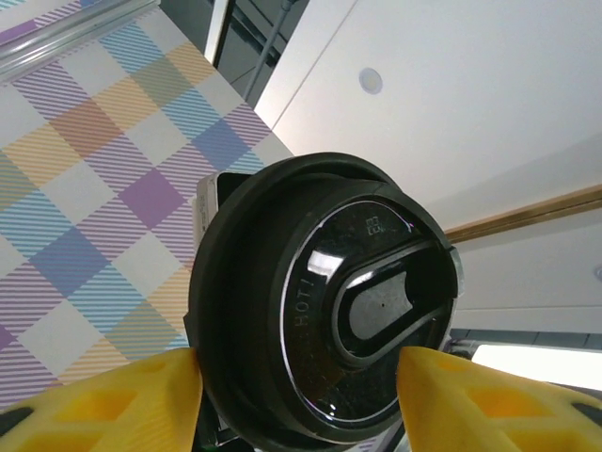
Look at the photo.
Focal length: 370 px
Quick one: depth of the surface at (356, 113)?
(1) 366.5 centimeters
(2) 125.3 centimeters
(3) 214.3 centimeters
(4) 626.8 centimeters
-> (3)
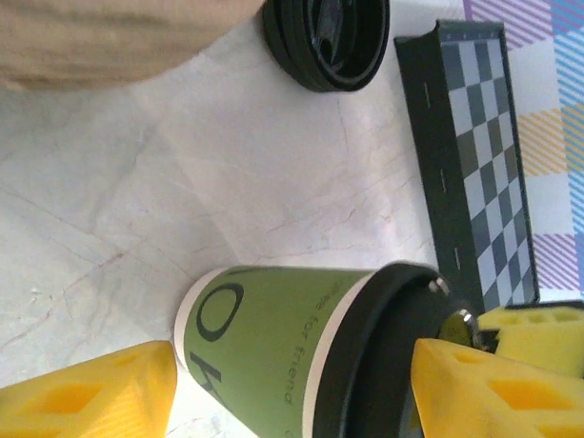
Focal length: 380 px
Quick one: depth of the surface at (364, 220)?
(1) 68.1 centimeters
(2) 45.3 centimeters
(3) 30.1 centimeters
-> (3)
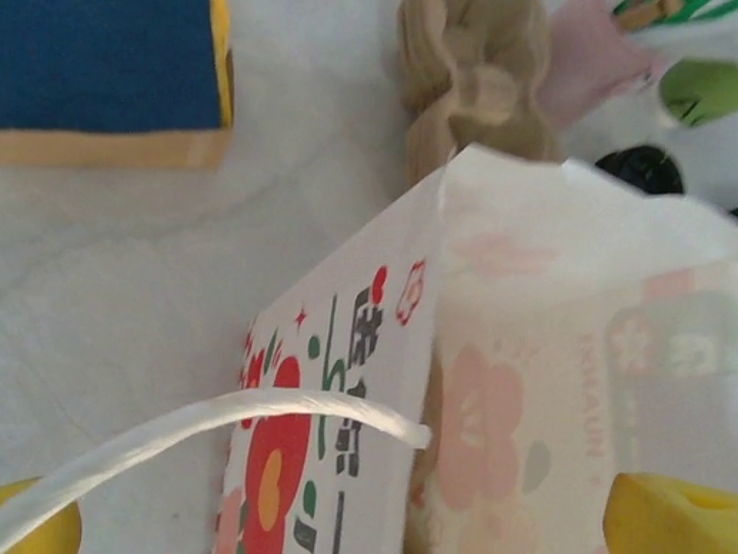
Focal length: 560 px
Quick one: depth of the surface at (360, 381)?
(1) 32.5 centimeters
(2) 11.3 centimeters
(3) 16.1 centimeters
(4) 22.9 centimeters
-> (3)
